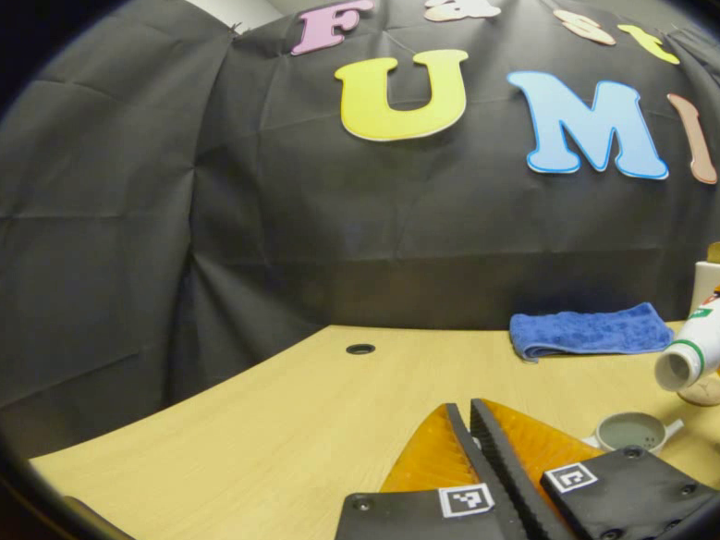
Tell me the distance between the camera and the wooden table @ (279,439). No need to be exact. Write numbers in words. Two hundred fifty-one millimetres
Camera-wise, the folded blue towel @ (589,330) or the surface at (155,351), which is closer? The folded blue towel @ (589,330)
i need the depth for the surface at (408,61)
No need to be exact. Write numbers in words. Six hundred nine millimetres
